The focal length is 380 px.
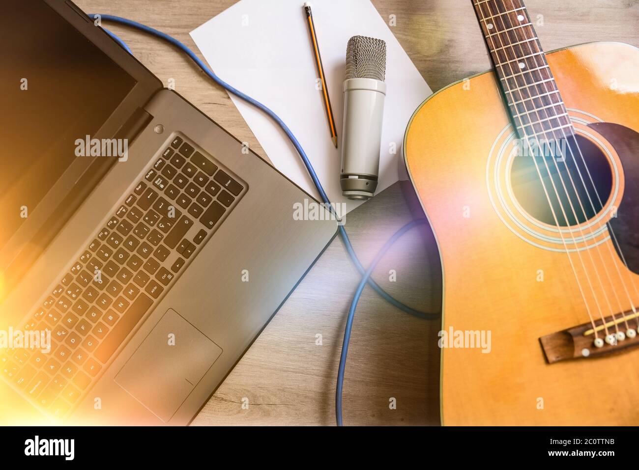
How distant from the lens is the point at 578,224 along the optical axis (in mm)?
549

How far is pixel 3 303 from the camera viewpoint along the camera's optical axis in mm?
525

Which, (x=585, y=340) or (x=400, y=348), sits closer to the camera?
(x=585, y=340)

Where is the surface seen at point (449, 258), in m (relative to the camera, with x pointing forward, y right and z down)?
(0.54, 0.18, 0.03)

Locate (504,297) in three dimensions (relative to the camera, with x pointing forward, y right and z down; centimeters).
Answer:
(53, 26, 9)

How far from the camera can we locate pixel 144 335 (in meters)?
0.53

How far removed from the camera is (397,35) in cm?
67

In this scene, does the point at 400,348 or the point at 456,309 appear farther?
the point at 400,348

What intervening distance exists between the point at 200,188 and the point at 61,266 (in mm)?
223

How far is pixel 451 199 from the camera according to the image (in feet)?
1.80

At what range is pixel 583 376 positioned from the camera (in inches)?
20.6

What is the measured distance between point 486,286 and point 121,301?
516 mm

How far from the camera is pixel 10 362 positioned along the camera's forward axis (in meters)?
0.51

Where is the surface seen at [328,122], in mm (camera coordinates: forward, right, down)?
(655, 16, -196)

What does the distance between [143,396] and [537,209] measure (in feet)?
2.06

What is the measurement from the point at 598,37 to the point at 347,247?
0.60 m

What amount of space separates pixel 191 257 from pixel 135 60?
0.96 feet

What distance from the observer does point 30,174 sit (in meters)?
0.52

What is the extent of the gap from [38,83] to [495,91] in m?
0.66

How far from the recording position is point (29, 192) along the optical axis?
1.69 feet
